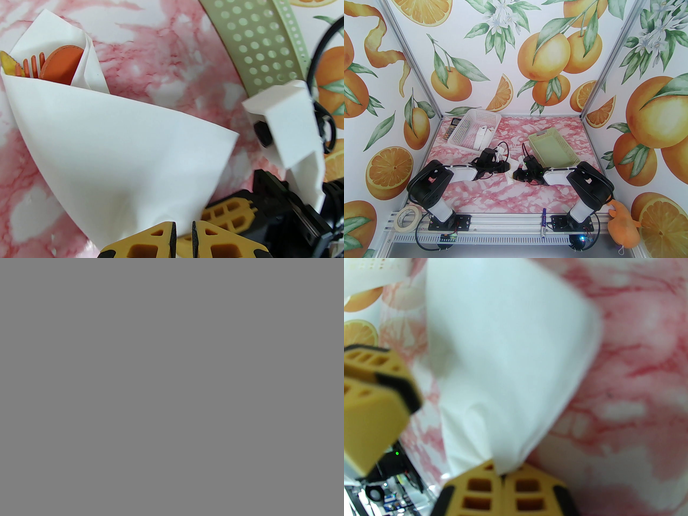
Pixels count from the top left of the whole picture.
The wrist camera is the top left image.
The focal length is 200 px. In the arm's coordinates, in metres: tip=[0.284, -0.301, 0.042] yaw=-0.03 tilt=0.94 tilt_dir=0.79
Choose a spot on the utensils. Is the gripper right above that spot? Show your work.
Utensils: at (55, 64)
Where the gripper would land: (138, 209)
Error right in the picture ≈ -0.058 m
Error up in the picture ≈ 0.075 m
Picture right, in the arm's axes = (cos(yaw), sin(yaw)) = (cos(-0.03), sin(-0.03)) = (1.000, -0.030)
Picture up, in the arm's axes = (-sin(yaw), cos(yaw)) = (0.030, 1.000)
Move = error right × picture right + error up × picture up = -0.058 × (1.000, -0.030) + 0.075 × (0.030, 1.000) = (-0.056, 0.077) m
Goal = tip + move = (0.284, -0.301) + (-0.056, 0.077) = (0.228, -0.224) m
Length of the move = √((-0.056)² + 0.077²) = 0.095 m
Lined up (within 0.02 m)? 0.095 ≥ 0.02, so no
